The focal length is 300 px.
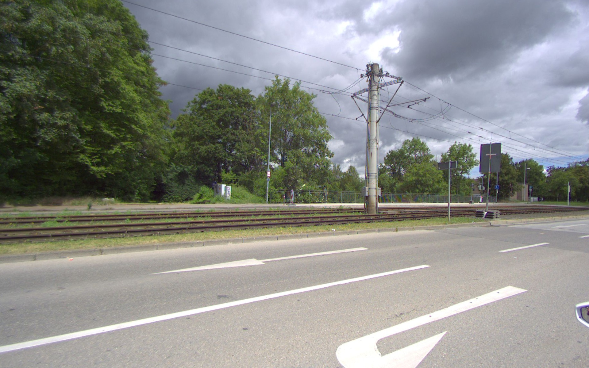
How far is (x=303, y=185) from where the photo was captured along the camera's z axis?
1119 inches

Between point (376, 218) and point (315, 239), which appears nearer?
point (315, 239)

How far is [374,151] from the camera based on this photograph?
17725 millimetres

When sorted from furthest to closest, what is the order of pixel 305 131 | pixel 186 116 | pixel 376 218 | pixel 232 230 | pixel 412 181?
pixel 412 181, pixel 186 116, pixel 305 131, pixel 376 218, pixel 232 230

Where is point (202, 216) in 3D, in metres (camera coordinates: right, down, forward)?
(-4.01, 1.26, 12.89)

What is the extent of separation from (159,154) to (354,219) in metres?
23.2

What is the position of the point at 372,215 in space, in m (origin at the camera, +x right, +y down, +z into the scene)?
(3.95, 1.48, 15.74)

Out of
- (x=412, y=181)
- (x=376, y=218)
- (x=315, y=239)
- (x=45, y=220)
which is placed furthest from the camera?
(x=412, y=181)

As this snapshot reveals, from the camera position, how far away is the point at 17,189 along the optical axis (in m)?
17.2

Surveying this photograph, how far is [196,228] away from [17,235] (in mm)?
4660

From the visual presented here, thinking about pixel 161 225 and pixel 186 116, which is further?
pixel 186 116

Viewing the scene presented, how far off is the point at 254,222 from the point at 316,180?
20756mm

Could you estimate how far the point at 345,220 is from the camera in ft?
43.0

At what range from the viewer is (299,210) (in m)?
16.3

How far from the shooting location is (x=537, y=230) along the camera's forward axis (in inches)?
475

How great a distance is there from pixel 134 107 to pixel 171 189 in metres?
14.3

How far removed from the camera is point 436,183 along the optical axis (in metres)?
44.8

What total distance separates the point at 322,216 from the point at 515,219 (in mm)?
11274

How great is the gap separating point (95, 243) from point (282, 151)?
27.9 m

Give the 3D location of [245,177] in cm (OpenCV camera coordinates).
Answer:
(-532, -83, 3126)

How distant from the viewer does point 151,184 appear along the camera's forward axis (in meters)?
29.7

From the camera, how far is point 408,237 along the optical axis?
366 inches

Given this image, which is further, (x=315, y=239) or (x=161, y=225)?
(x=161, y=225)
